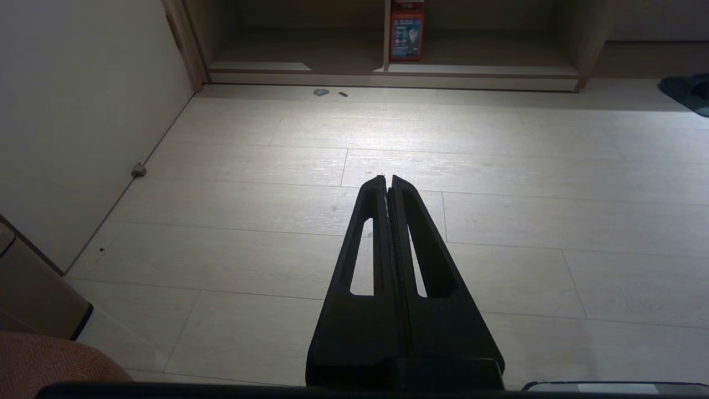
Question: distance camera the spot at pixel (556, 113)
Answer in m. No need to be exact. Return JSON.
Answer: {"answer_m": 1.4}

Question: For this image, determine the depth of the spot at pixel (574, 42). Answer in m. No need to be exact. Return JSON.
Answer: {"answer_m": 1.5}

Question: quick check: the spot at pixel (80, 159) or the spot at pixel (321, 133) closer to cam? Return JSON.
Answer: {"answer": "spot at pixel (80, 159)"}

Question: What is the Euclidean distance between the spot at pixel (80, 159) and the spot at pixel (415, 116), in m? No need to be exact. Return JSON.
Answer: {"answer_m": 1.1}

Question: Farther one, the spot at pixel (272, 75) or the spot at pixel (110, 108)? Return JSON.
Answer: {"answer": "spot at pixel (272, 75)"}

